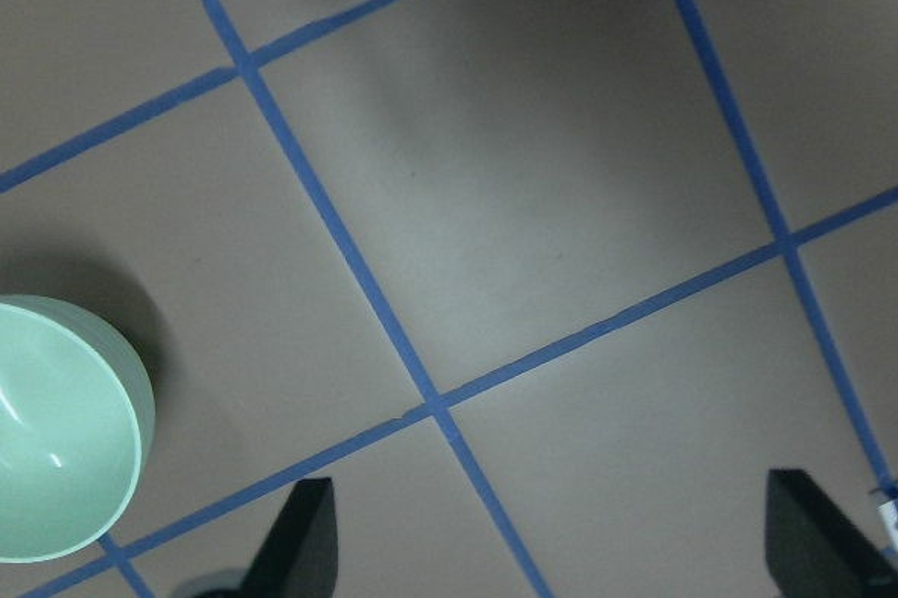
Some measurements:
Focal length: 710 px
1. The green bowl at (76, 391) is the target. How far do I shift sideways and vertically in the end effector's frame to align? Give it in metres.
left: 0.27 metres; down: 0.07 metres
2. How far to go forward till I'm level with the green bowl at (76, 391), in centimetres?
~26 centimetres
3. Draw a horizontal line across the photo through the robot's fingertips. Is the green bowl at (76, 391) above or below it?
above
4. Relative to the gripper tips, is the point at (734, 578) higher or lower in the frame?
lower
